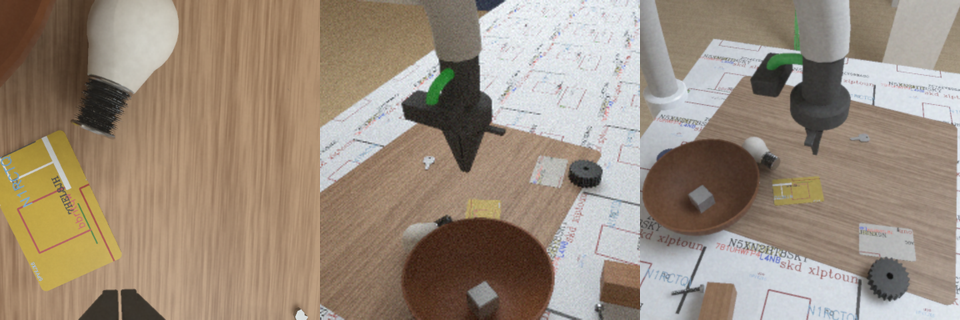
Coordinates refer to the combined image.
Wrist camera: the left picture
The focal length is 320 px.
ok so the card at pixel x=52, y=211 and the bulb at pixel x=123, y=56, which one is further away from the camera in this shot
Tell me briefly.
The card is more distant.
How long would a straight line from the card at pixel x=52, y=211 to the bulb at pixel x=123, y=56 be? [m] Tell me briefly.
Straight line: 0.100 meters.
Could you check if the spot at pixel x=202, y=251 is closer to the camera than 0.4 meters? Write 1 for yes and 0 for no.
1
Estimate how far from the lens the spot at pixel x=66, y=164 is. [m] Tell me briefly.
Somewhere near 0.185 meters.
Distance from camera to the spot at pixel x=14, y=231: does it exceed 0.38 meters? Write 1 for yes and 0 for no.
0
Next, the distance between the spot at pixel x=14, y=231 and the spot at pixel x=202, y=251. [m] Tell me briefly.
Straight line: 0.115 meters.
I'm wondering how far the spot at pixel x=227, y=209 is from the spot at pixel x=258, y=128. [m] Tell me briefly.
About 0.052 meters.
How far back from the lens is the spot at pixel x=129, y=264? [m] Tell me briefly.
Somewhere near 0.198 meters.
